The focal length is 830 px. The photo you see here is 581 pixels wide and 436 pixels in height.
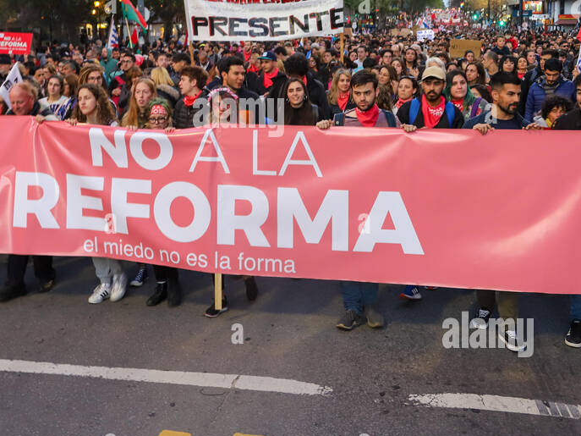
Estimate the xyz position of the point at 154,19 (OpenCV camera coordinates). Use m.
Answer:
(-8.27, -12.01, 49.39)

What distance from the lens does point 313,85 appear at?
9012 mm

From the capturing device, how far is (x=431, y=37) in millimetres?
48446

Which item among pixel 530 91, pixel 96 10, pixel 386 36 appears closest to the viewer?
pixel 530 91

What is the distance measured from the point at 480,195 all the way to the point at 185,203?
2.21 metres

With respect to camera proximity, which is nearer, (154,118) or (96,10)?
(154,118)

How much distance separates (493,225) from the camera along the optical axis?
19.7 feet

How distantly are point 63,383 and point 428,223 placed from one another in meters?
2.74

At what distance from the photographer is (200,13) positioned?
493 inches

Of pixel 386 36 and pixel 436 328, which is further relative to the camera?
pixel 386 36

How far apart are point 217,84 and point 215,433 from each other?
571cm

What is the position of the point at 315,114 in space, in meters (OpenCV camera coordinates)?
(0.23, -0.94, 7.58)

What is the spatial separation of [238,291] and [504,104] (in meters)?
2.71

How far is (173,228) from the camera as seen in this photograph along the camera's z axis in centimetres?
648

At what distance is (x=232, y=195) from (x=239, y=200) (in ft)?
0.20

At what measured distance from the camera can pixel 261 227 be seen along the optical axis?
6.33m

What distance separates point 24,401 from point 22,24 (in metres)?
34.4

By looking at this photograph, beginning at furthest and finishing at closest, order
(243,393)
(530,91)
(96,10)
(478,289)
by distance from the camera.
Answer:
(96,10)
(530,91)
(478,289)
(243,393)

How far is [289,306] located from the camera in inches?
270

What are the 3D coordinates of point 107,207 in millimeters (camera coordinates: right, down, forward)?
(-1471, -81, 6629)

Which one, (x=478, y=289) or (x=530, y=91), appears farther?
(x=530, y=91)

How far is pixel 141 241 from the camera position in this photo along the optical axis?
656 cm

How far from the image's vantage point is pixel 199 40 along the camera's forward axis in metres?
12.6
